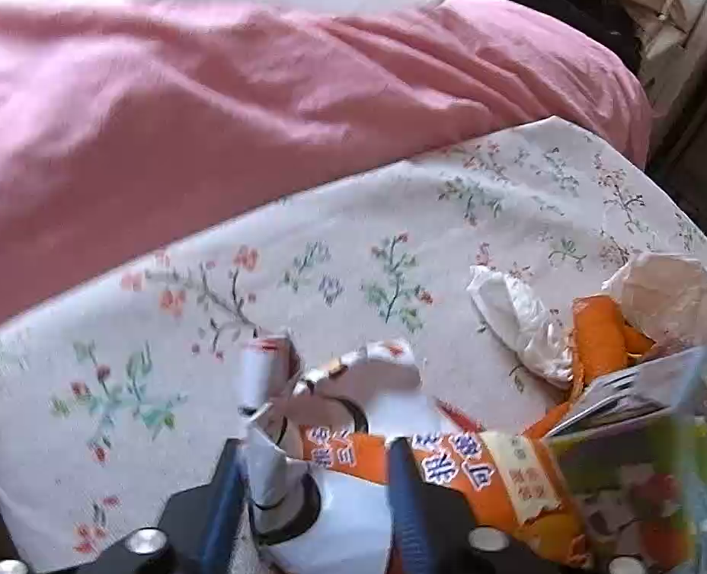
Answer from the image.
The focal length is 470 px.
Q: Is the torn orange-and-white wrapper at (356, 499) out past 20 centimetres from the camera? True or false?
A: false
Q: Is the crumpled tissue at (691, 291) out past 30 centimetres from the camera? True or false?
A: false
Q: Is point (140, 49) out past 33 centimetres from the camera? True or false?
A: false
